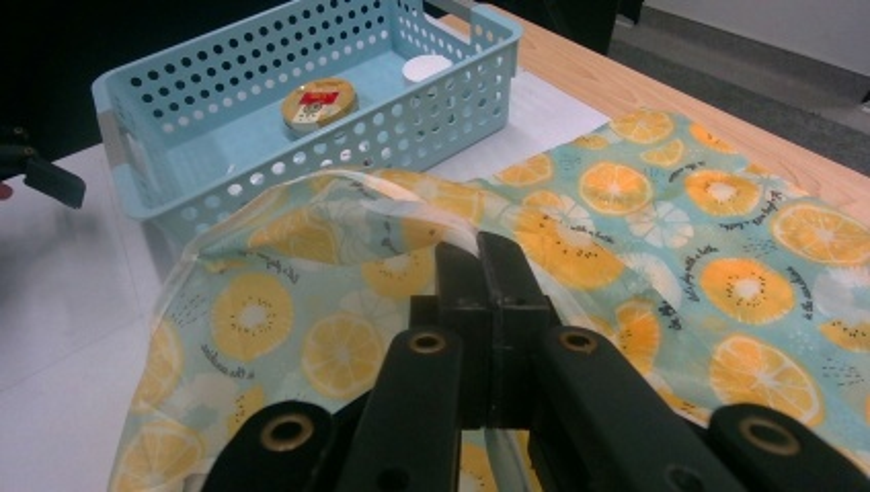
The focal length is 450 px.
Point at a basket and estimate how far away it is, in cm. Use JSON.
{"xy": [204, 146], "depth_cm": 42.3}
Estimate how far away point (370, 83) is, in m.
0.460
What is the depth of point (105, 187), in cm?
40.7
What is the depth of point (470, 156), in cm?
37.4
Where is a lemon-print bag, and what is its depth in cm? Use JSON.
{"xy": [692, 261], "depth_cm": 27.7}
